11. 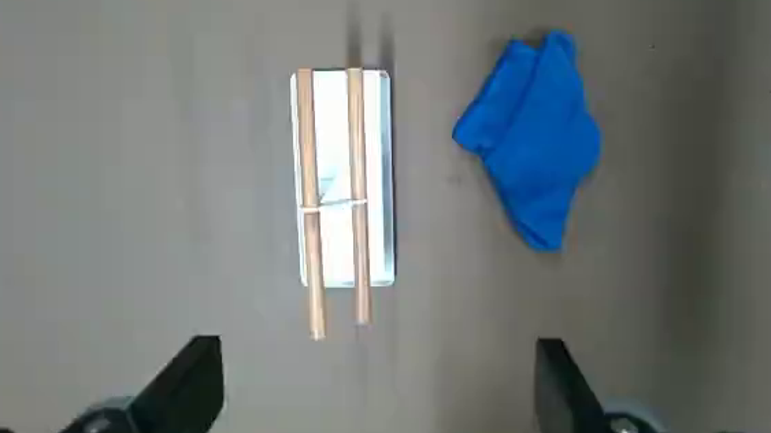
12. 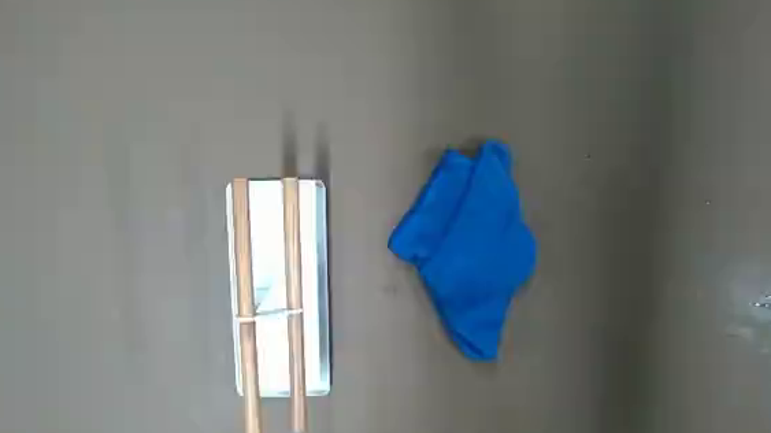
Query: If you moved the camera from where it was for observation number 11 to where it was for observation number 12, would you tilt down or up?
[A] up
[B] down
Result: A
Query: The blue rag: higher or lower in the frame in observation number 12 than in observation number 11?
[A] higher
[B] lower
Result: B
